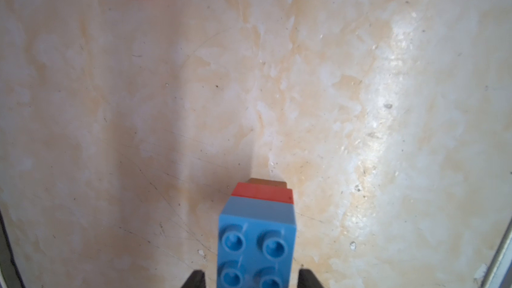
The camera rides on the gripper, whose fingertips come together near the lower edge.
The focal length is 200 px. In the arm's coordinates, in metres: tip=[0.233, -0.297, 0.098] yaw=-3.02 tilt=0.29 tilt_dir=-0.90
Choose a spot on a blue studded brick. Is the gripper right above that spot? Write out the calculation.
Blue studded brick: at (255, 253)
Where the gripper would land: (250, 281)
Gap right in the image ~ 0.004 m
Gap up in the image ~ 0.022 m
Image right, in the arm's axes = (cos(yaw), sin(yaw)) = (cos(-3.02), sin(-3.02)) = (-0.993, -0.121)
Image up, in the arm's axes = (-sin(yaw), cos(yaw)) = (0.121, -0.993)
Move = gap right * image right + gap up * image up = 0.004 * (-0.993, -0.121) + 0.022 * (0.121, -0.993) = (-0.001, -0.022) m
Goal = tip + move = (0.233, -0.297) + (-0.001, -0.022) = (0.232, -0.319) m
Length of the move = sqrt((-0.001)**2 + (-0.022)**2) = 0.022 m
Lined up (within 0.02 m)? 0.022 >= 0.02, so no
